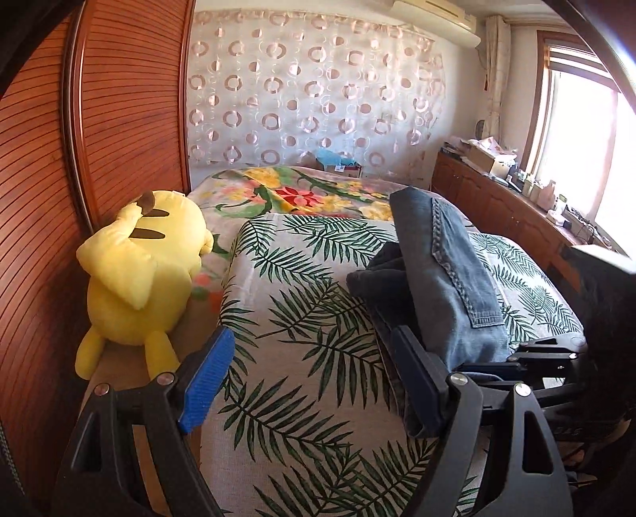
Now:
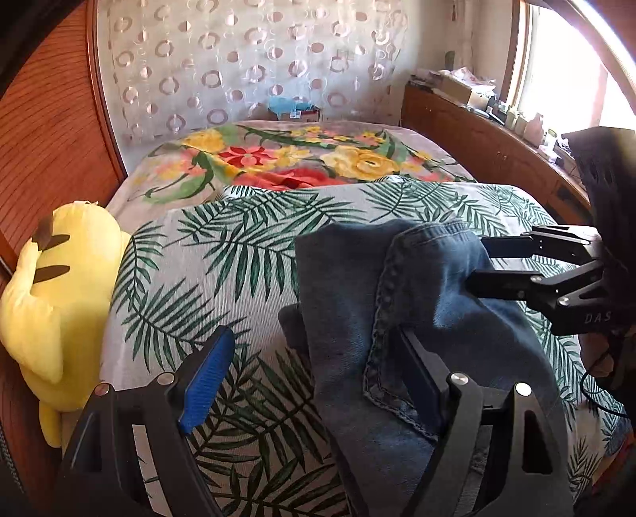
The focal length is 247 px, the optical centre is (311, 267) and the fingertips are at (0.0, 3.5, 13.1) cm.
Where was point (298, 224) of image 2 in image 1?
[356, 235]
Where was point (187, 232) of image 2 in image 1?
[290, 227]
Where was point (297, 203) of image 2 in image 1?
[355, 225]
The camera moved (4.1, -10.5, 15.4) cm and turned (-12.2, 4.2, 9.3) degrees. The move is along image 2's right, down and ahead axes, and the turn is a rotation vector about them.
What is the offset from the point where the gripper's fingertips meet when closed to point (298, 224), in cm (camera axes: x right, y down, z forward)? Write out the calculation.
Match in image 1: (356, 235)
Lens distortion: small
With the camera's turn undone = (356, 235) rotated by (12.2, -4.2, -9.3) degrees = (329, 174)
Disparity in y = 174 − 224 = -50 px
Pixels from centre = 174 − 267 = -93 px
Depth = (focal length × move down − pixels from centre × move ahead) / disparity = (247 × (-10.5) − (-93) × 15.4) / (-50) = (-2593.5 − (-1432.2)) / (-50) = -1161.3 / (-50) = 23.2 cm
Right of the camera = (x − centre x) × depth / focal length = (298 − 311) × 23.2 / 247 = -1.2 cm
Down from the camera = (y − centre y) × depth / focal length = (224 − 267) × 23.2 / 247 = -4.0 cm
Offset = (right, down, depth) − fingertips = (-1.2, -4.0, 23.2) − (0.0, 3.5, 13.1) = (-1.2, -7.5, 10.1) cm
Is that point where the fingertips would close? no
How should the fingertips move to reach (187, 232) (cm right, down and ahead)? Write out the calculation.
Match in image 1: (290, 227)
Lens distortion: too large to triangulate
Depth ≈ 21.8 cm
Right of the camera ≈ -12.1 cm
Down from the camera ≈ -3.4 cm
Offset = (right, down, depth) − fingertips = (-12.1, -3.4, 21.8) − (0.0, 3.5, 13.1) = (-12.1, -6.9, 8.7) cm
Is that point where the fingertips would close? no
